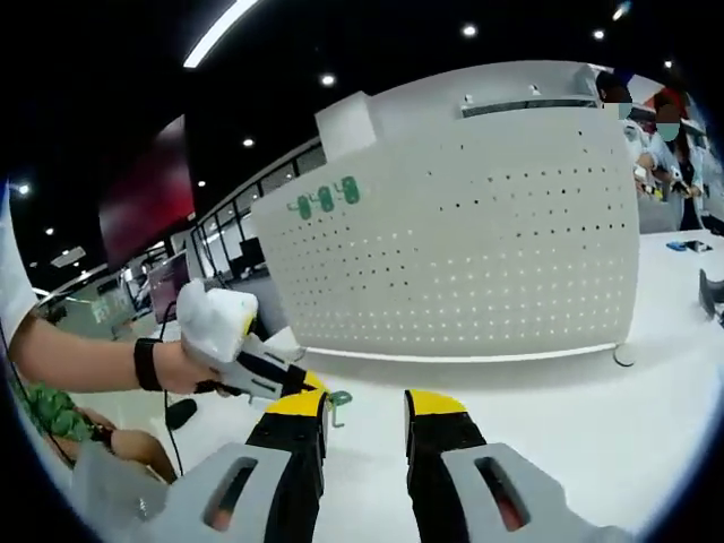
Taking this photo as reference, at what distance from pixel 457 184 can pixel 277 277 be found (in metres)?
0.416

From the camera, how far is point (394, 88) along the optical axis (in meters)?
2.252

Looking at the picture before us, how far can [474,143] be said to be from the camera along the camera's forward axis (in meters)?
0.251

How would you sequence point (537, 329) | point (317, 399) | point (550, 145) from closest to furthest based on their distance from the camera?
point (317, 399) → point (550, 145) → point (537, 329)

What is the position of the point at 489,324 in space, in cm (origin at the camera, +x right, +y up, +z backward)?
(19.1, -6.9, -33.0)

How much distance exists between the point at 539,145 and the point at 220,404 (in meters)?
0.717

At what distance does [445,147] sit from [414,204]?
0.306 feet

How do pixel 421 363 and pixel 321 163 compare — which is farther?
pixel 321 163

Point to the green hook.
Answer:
(338,398)

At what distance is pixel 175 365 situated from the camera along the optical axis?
18.0cm

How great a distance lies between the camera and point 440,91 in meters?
2.037

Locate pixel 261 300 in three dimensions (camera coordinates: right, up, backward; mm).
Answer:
(-1111, -223, -2385)

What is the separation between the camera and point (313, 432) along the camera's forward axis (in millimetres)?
64

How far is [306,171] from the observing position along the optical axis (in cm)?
368.3

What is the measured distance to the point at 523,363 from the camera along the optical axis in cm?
30.8

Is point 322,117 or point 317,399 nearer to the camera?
point 317,399

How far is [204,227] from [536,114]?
688.2cm

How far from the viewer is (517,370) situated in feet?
0.983
